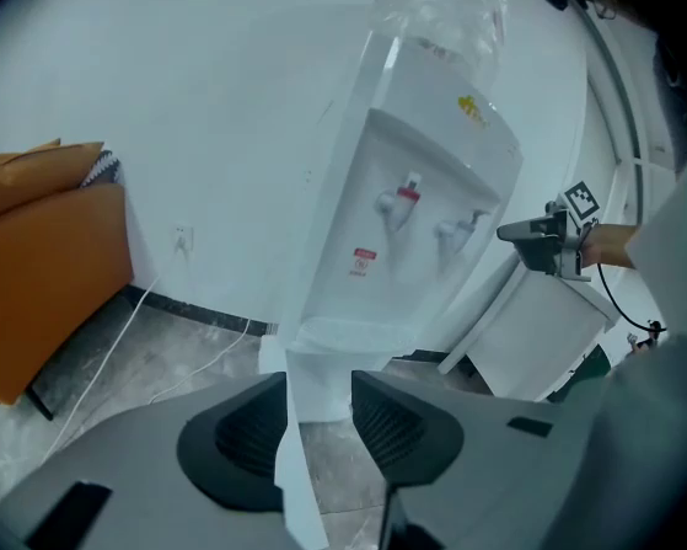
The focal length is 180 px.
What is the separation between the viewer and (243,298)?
2.024 feet

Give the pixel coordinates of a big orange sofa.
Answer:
[20, 262]

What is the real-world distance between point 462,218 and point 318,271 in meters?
0.241

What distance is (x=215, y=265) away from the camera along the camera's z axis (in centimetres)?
53.8

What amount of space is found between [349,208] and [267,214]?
1.179 feet

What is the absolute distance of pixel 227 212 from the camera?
46.6 centimetres

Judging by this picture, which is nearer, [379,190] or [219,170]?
[379,190]

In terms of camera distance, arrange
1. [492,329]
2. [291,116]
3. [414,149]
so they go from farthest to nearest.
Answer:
[492,329] > [291,116] > [414,149]

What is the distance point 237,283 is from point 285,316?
17.27 inches

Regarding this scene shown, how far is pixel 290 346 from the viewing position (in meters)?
0.273

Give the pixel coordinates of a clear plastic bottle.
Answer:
[441,4]

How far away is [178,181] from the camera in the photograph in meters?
0.390

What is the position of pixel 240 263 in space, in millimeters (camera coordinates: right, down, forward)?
(-336, -39, 551)

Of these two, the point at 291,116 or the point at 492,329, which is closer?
the point at 291,116

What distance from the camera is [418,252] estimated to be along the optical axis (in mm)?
276

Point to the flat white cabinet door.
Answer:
[298, 459]

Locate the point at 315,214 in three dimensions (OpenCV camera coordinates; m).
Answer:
(-0.030, -0.067, 0.198)

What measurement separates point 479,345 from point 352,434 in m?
0.716

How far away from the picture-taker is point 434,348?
92.3cm

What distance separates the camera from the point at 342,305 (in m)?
0.290
